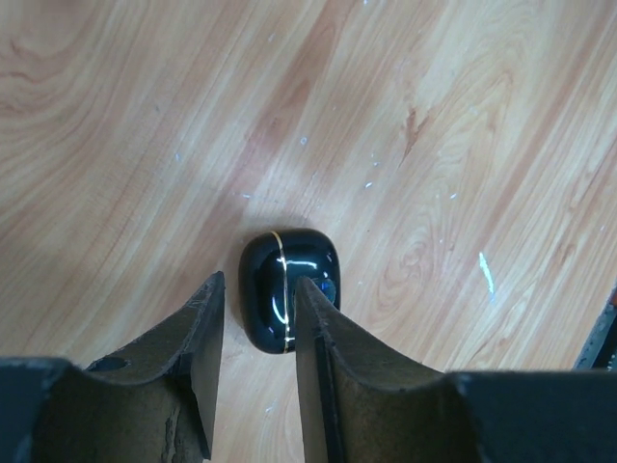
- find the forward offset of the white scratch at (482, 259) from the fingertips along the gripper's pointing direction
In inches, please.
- Something like 2.3 inches.
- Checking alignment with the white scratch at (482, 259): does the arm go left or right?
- Should be right.
